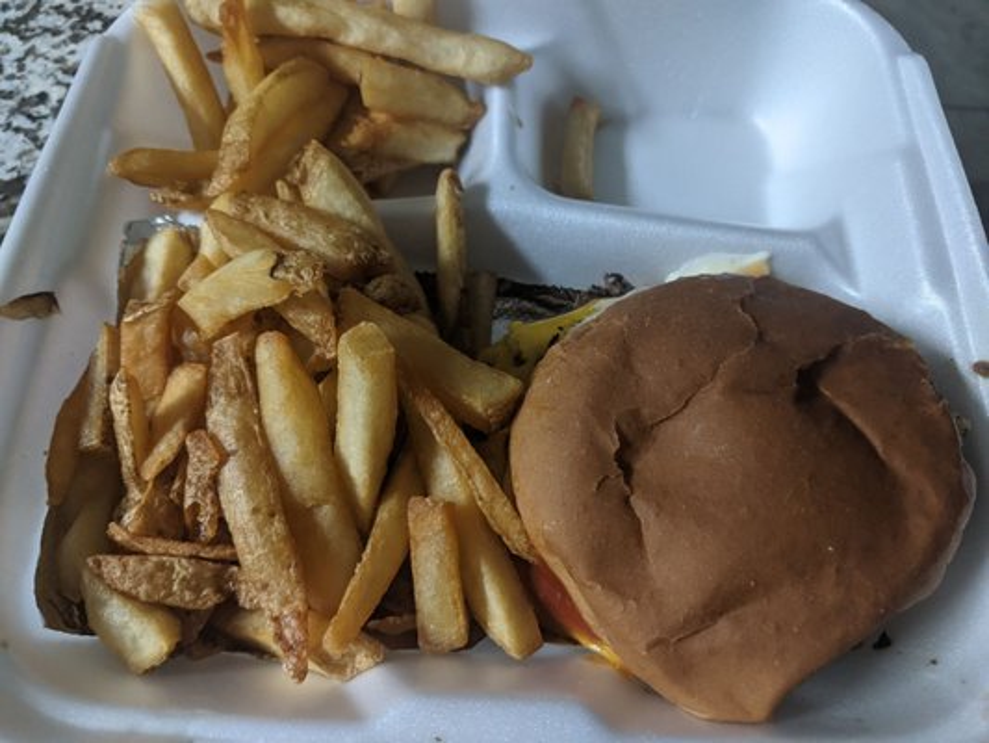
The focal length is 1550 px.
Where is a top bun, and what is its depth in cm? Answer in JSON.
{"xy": [737, 485], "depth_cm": 37.2}
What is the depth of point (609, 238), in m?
0.489
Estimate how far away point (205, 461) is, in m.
0.374
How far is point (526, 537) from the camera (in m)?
0.385
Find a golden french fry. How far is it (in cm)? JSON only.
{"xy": [255, 498], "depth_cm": 36.8}
